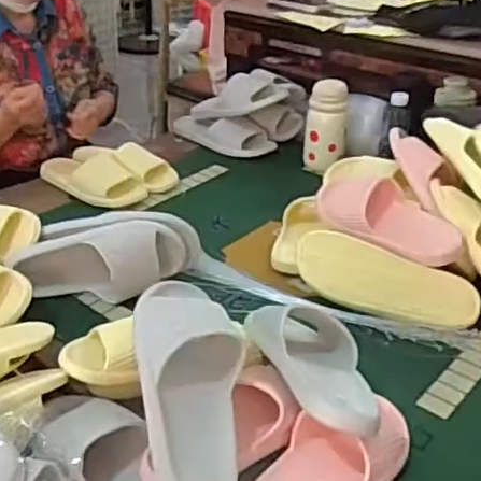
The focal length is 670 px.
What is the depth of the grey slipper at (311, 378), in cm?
78.7
